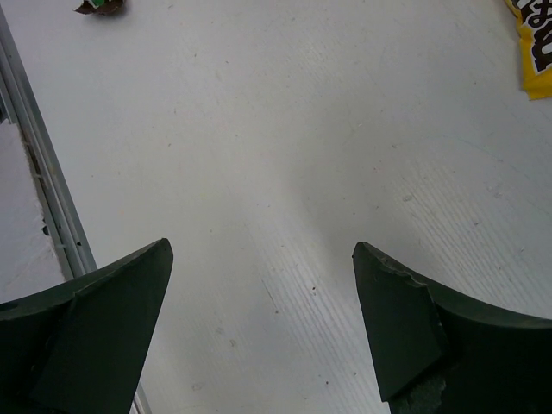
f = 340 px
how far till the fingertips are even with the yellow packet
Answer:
14.4 cm more.
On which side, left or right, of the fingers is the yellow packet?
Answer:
right
